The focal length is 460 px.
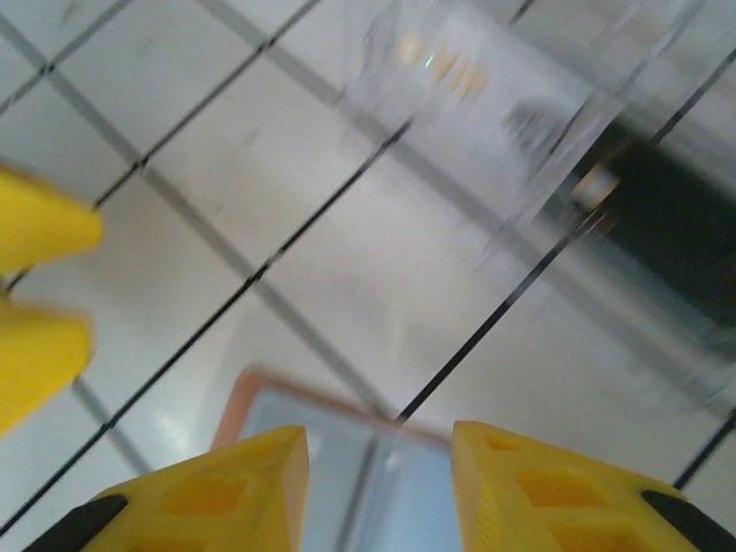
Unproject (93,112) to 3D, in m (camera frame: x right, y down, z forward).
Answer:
(-0.163, -0.100, 0.267)

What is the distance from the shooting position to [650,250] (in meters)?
0.164

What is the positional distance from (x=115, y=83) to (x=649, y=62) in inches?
11.78

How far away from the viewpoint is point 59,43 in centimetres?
28.3

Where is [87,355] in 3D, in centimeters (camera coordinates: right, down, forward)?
(-7.4, 2.0, 11.9)

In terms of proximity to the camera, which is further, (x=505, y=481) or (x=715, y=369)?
(x=715, y=369)

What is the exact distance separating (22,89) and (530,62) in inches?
11.75

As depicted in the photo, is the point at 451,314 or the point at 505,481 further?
the point at 451,314

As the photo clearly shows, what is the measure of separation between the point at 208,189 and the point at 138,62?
10.1 centimetres

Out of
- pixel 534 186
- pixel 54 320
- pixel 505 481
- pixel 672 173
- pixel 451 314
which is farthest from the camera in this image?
pixel 451 314

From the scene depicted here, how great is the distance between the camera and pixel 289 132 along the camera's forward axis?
0.248 meters

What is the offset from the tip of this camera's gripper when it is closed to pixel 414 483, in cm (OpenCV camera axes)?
(1.8, 5.2, 9.9)

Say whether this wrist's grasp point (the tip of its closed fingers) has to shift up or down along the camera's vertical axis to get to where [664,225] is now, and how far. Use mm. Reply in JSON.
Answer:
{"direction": "up", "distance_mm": 53}

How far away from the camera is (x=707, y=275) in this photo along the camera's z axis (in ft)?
0.504

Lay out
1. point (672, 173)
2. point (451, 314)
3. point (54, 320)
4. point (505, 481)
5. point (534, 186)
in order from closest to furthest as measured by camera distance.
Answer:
point (505, 481), point (54, 320), point (672, 173), point (534, 186), point (451, 314)

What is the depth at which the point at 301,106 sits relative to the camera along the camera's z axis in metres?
0.251

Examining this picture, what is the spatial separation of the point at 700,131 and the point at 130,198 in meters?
0.296

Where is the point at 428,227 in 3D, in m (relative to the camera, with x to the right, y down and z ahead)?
(0.030, -0.027, 0.225)

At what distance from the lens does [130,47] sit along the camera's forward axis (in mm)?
276

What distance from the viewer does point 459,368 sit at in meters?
0.206

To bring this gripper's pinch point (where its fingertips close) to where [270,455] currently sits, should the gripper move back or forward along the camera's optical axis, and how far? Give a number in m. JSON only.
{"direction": "back", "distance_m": 0.017}

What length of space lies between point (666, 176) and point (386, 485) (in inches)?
6.18

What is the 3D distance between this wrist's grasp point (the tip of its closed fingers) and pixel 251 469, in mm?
30

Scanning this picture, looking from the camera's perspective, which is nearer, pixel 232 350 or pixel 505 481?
pixel 505 481

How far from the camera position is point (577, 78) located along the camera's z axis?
152 mm

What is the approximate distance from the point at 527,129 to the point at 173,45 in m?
0.221

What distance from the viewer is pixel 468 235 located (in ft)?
0.724
